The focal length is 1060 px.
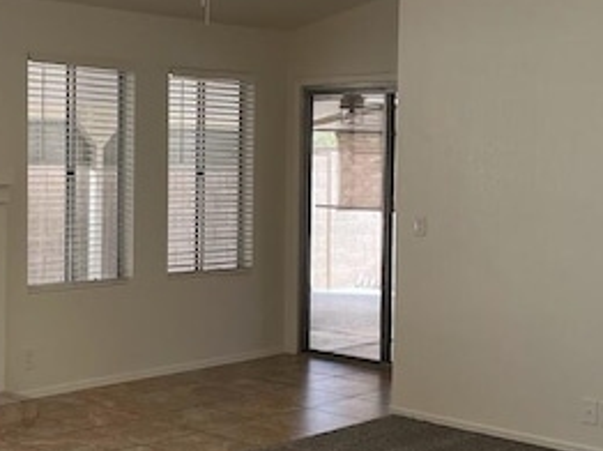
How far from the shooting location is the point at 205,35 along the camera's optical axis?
7463 millimetres

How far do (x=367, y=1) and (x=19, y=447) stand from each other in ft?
13.3

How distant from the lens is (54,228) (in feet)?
21.6

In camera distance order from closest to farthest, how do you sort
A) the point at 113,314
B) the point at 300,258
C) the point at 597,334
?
the point at 597,334
the point at 113,314
the point at 300,258

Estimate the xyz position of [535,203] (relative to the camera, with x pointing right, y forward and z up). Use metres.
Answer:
(1.18, 5.67, 0.12)

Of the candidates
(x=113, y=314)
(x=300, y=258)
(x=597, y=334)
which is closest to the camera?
(x=597, y=334)

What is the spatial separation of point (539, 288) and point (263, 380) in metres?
2.28

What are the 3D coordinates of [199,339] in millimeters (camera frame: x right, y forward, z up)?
(-740, 7616, -818)

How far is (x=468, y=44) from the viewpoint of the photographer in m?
5.87

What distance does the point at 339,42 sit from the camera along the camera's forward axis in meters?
7.88

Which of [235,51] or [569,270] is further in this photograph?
[235,51]

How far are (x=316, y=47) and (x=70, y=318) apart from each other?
2.85 m

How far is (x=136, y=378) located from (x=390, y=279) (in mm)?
2028

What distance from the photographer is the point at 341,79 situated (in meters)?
7.88

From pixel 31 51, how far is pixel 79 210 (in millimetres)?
1096

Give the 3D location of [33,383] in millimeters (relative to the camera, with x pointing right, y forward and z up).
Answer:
(-1664, 6465, -984)

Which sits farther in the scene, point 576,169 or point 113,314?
point 113,314

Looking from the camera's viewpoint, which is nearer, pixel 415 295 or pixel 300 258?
pixel 415 295

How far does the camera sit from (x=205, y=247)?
7.68m

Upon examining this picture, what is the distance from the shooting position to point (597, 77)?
5443 millimetres

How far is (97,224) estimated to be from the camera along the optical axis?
6.91 meters

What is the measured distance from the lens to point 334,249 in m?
8.22

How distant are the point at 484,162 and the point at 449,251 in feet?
1.73
